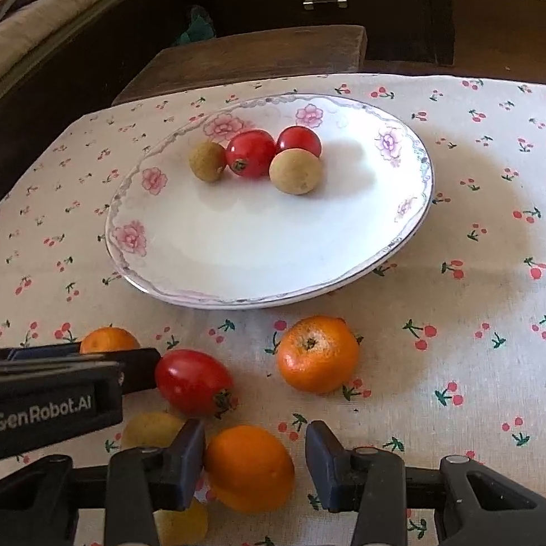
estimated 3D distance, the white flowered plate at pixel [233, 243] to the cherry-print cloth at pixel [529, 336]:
16.6 cm
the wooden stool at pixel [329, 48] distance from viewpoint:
36.5 cm
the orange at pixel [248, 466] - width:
2.7 cm
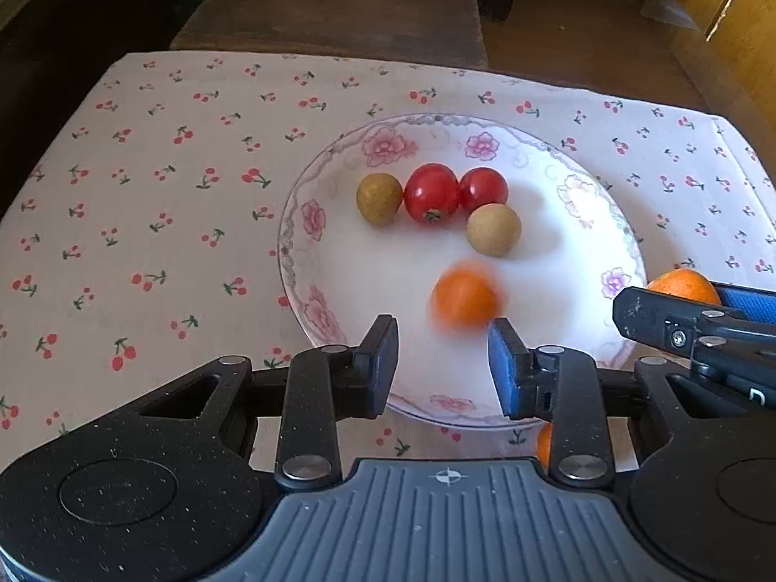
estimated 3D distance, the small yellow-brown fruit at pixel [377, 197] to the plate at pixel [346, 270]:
4.1 cm
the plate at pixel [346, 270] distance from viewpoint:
23.0 cm
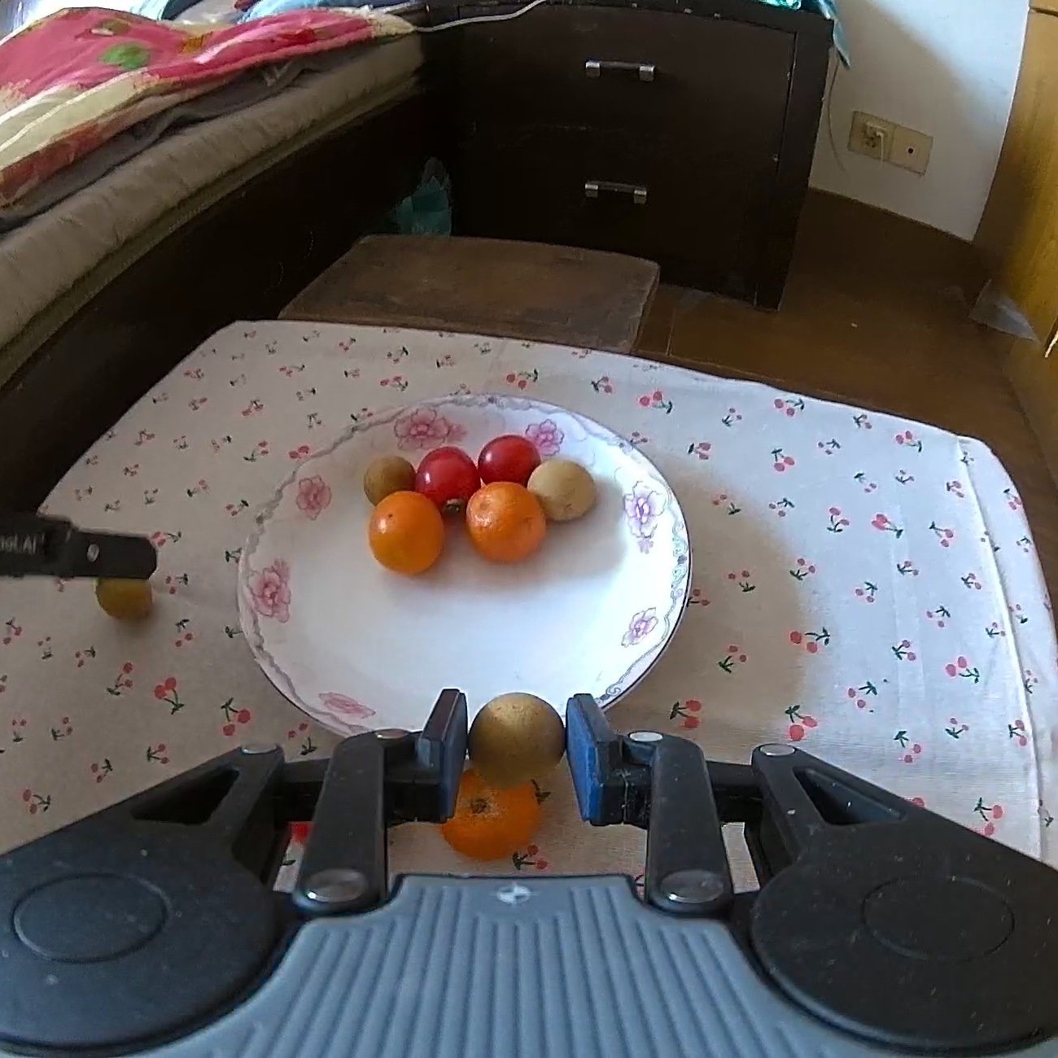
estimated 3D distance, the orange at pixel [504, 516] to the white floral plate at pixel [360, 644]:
8.1 cm
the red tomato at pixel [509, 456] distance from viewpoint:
27.6 cm
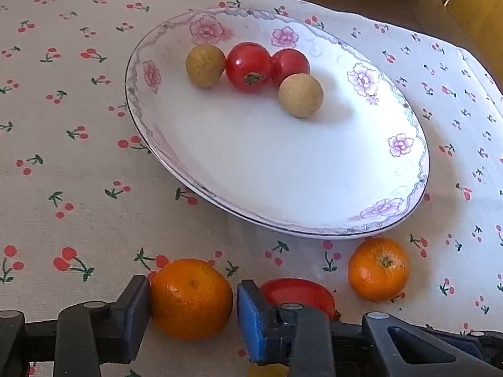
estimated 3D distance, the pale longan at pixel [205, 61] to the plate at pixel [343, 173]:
10.7 cm
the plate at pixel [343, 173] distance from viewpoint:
22.7 cm
